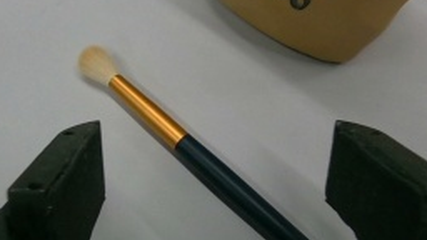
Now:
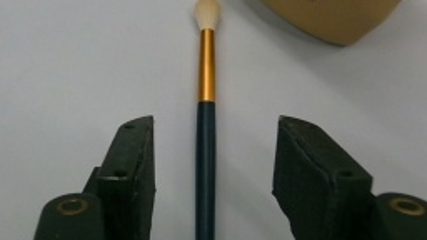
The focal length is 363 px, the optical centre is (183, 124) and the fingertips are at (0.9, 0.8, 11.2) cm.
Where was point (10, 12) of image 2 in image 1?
out of view
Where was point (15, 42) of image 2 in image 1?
out of view
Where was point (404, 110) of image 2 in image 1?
[416, 133]
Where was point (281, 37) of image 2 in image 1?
[267, 57]
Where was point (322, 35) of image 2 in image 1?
[314, 52]
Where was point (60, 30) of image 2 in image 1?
[12, 59]
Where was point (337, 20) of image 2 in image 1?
[331, 32]
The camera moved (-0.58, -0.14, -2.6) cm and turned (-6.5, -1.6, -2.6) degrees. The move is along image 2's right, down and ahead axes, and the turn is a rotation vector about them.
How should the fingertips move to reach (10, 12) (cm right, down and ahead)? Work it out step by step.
In image 1: out of view, so can't triangulate
Depth ~ 16.9 cm
Right of the camera = (x - centre x) * depth / focal length = (10 - 183) * 16.9 / 363 = -8.1 cm
Down from the camera = (y - centre y) * depth / focal length = (12 - 124) * 16.9 / 363 = -5.2 cm
From the fingertips = (right, down, depth) - fingertips = (-8.1, -5.2, 16.9) - (0.9, 0.8, 11.2) = (-9.0, -6.0, 5.7) cm
Would closing now pinch that exact spot? no
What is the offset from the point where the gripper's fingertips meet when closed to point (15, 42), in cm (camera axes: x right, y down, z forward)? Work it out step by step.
In image 1: out of view, so can't triangulate
Depth ~ 16.3 cm
Right of the camera = (x - centre x) * depth / focal length = (15 - 183) * 16.3 / 363 = -7.5 cm
Down from the camera = (y - centre y) * depth / focal length = (42 - 124) * 16.3 / 363 = -3.7 cm
From the fingertips = (right, down, depth) - fingertips = (-7.5, -3.7, 16.3) - (0.9, 0.8, 11.2) = (-8.4, -4.5, 5.1) cm
Would closing now pinch that exact spot? no
